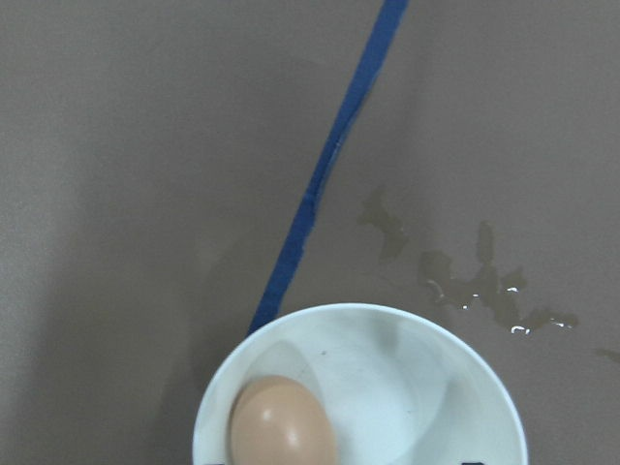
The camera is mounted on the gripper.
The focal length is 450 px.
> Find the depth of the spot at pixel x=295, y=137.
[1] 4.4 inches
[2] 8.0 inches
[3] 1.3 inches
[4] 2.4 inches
2
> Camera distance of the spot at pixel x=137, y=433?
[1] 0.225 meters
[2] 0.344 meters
1
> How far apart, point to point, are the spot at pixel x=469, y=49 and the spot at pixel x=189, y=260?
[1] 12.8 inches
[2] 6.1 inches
2
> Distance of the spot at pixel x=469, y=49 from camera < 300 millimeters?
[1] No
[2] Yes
2
